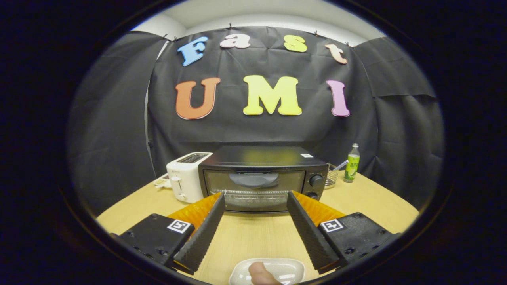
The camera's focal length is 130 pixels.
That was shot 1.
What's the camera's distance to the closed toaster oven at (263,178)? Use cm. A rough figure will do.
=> Maybe 28 centimetres.
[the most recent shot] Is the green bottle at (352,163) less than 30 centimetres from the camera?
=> no
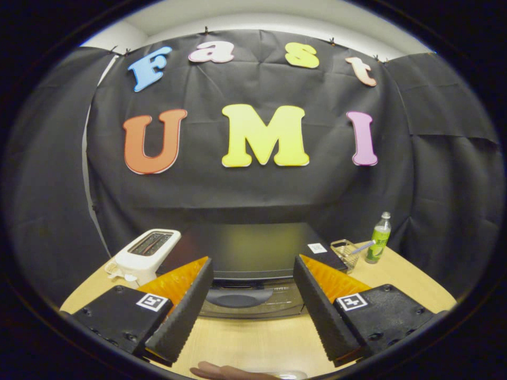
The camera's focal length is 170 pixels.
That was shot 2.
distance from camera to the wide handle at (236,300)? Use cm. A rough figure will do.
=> 20 centimetres or so.
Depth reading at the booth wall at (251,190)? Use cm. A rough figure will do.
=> It's 64 centimetres away.
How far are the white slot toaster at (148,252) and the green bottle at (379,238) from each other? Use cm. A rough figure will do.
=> About 66 centimetres, straight-line.
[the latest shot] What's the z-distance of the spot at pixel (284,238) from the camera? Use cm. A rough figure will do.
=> Somewhere near 36 centimetres.
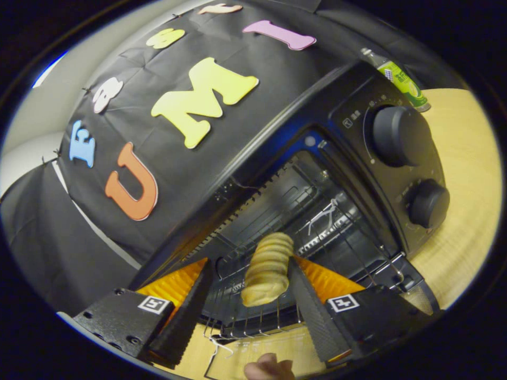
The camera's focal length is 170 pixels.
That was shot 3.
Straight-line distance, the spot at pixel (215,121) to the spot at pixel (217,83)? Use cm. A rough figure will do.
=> The distance is about 18 centimetres.
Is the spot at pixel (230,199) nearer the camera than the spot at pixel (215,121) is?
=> yes
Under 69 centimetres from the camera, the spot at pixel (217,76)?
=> yes
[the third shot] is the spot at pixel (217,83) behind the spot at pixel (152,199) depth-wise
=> no
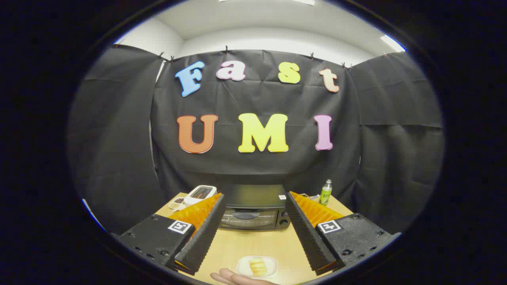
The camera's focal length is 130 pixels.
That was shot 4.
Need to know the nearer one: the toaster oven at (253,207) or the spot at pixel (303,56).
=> The toaster oven at (253,207) is closer.
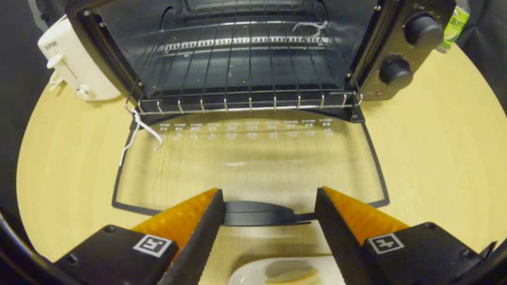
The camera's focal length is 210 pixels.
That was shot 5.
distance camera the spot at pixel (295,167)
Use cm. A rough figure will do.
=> It's about 20 centimetres away.
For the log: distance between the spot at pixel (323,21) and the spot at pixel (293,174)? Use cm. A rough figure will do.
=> Approximately 23 centimetres.
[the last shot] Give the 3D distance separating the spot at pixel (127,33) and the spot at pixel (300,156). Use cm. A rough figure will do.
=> Roughly 23 centimetres.
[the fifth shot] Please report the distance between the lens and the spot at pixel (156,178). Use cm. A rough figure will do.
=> Maybe 21 centimetres.
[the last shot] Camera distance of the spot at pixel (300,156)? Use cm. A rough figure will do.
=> 21 centimetres, roughly.
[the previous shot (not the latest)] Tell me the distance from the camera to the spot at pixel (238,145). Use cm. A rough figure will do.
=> 86 centimetres from the camera.
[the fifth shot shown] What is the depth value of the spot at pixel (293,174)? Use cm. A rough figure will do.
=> About 20 centimetres.
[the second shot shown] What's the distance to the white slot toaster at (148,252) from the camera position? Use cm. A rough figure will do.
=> That's 31 centimetres.
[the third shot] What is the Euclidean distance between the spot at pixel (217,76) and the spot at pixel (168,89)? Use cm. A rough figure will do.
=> Around 22 centimetres.
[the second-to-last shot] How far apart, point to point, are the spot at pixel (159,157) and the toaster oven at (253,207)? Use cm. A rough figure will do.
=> 87 centimetres
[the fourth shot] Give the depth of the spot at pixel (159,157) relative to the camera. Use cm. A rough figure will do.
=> Around 80 centimetres.
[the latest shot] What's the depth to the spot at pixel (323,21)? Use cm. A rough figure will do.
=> It's 21 centimetres away.
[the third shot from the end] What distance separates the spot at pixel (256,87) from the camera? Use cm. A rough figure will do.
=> The spot at pixel (256,87) sits about 46 centimetres away.
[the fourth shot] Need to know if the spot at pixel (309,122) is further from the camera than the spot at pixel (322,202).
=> yes
